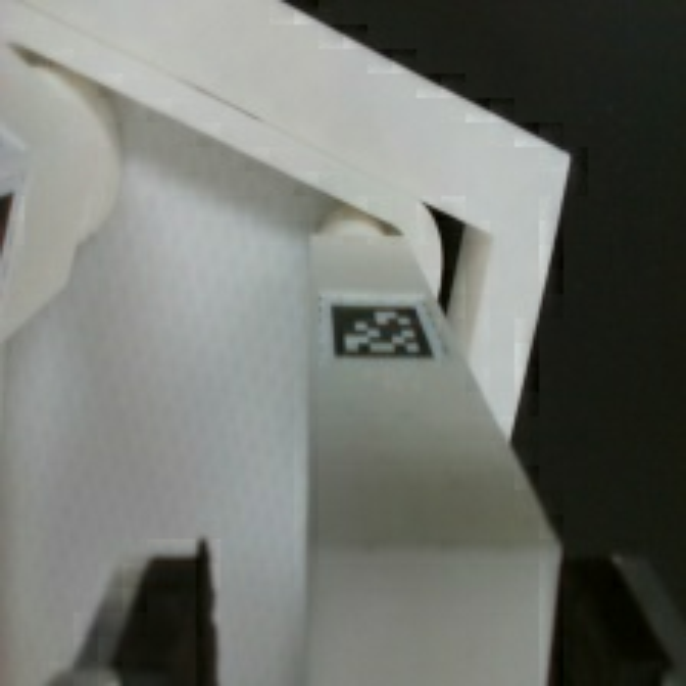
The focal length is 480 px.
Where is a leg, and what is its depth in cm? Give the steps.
Location: (369, 460)
Opposite edges: (313, 451), (512, 454)
Size in the image = sqrt((512 - 313)^2 + (454 - 451)^2) = 199 px
Real size ≈ 3.0 cm
Distance = focal length * real size / size in the image = 480 * 3.0 / 199 = 7.2 cm
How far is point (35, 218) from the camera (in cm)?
11.9
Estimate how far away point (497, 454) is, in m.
0.07
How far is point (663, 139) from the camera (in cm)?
18.5
